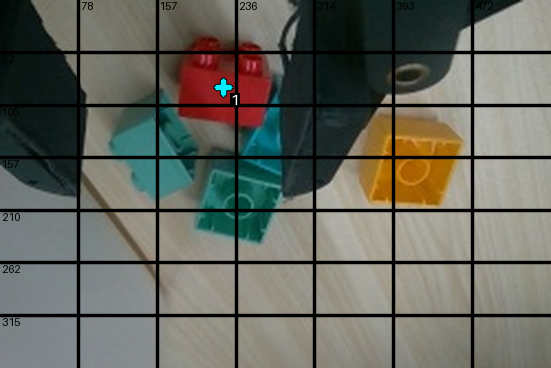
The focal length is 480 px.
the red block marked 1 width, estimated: 0.031 meters
